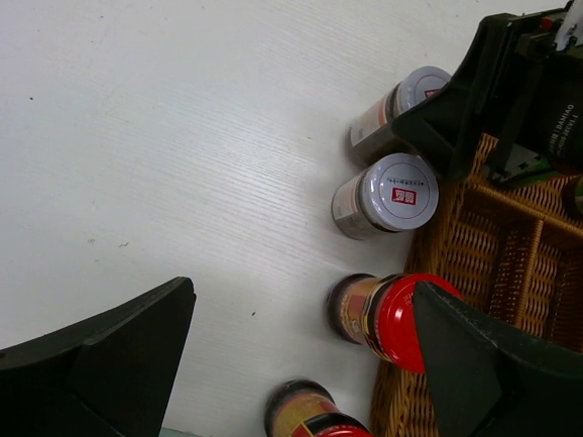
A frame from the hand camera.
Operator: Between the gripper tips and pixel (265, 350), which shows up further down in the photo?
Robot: In the photo, pixel (265, 350) appears further down.
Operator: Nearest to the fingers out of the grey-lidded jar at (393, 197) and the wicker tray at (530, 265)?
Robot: Comparing distances from the fingertips to the grey-lidded jar at (393, 197) and to the wicker tray, the shorter one belongs to the grey-lidded jar.
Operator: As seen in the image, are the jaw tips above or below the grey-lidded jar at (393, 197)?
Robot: The jaw tips appear below the grey-lidded jar at (393, 197) in the image.
